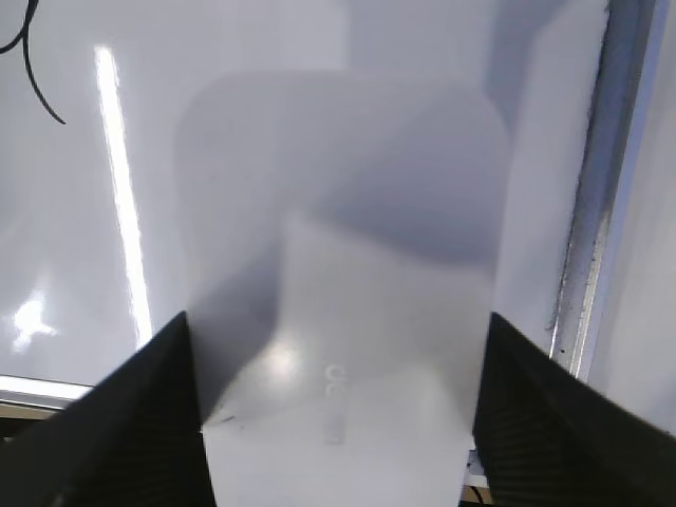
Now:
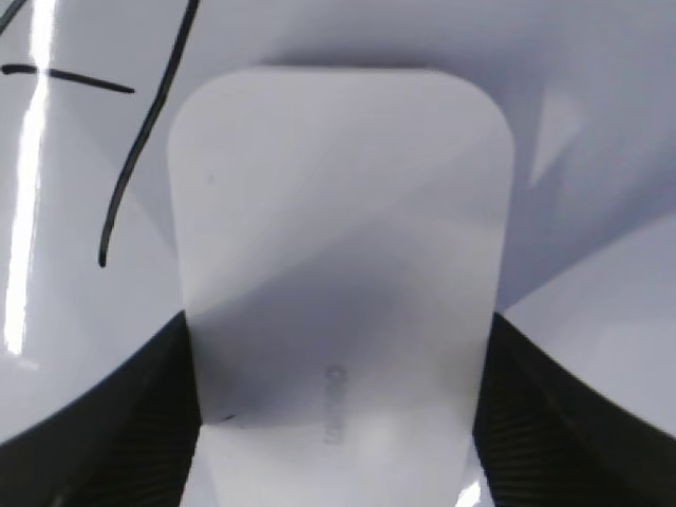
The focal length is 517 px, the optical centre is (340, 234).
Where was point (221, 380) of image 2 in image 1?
moved
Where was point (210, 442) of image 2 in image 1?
moved
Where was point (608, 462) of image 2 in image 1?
on the gripper
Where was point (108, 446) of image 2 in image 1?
on the gripper
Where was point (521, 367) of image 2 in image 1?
on the gripper
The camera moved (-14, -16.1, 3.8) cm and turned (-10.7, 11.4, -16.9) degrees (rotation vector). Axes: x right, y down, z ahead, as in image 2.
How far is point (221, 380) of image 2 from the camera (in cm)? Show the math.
Same point in image 1: it moved, so can't triangulate
Depth ≈ 11.0 cm
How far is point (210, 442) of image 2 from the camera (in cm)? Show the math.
Same point in image 1: it moved, so can't triangulate
Depth ≈ 11.7 cm
